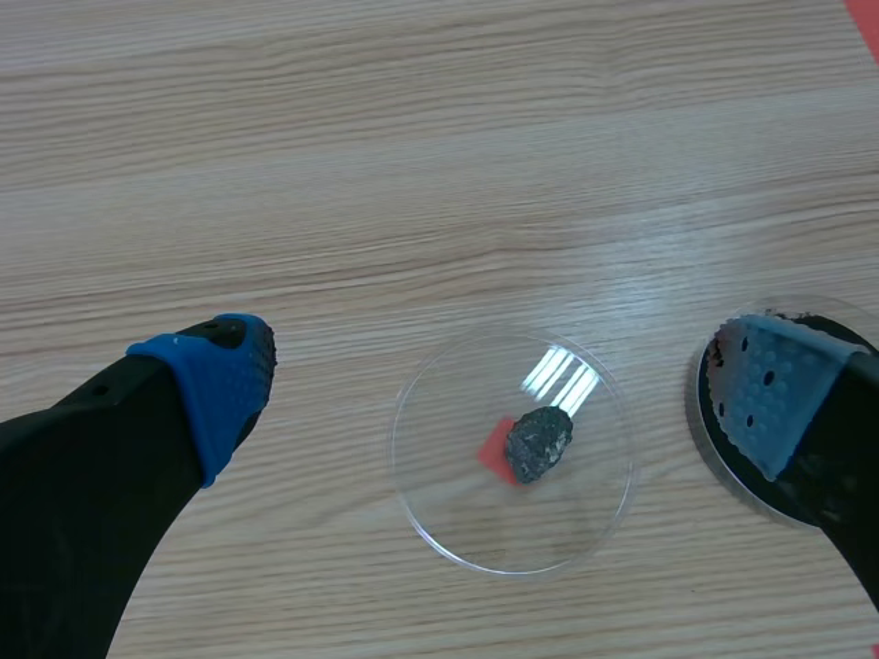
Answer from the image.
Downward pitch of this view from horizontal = 68 degrees
